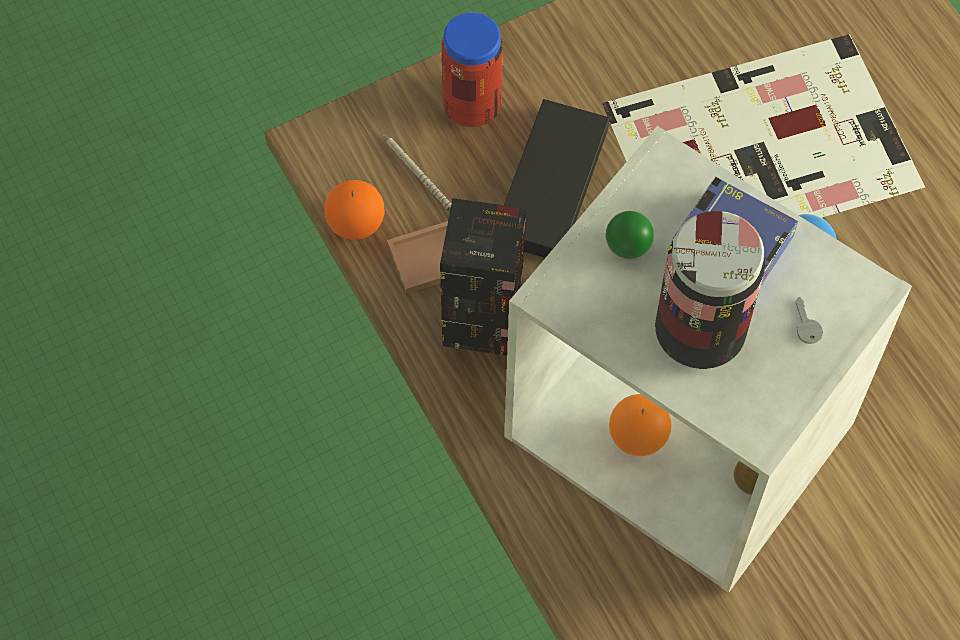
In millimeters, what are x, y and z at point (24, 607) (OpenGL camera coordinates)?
(-665, -420, -2934)

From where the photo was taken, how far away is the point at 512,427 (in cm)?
201.2

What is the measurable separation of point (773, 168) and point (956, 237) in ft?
0.68

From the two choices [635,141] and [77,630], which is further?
[77,630]

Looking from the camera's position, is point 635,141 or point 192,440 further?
point 192,440

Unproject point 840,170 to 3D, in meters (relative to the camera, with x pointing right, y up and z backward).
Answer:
(0.392, 0.163, -2.188)

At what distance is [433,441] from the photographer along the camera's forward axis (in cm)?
305.4

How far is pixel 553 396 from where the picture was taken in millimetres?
2057

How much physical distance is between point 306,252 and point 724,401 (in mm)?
1555

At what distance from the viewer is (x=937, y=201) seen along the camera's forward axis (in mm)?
2172

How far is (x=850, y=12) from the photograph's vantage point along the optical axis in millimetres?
2281

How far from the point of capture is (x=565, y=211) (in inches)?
84.05

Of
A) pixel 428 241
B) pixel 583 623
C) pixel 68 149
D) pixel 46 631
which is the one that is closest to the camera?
pixel 583 623

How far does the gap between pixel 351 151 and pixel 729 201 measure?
1.813ft

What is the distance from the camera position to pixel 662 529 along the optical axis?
1993mm

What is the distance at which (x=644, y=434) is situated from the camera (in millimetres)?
1982

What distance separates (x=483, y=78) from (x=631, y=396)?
1.251 feet
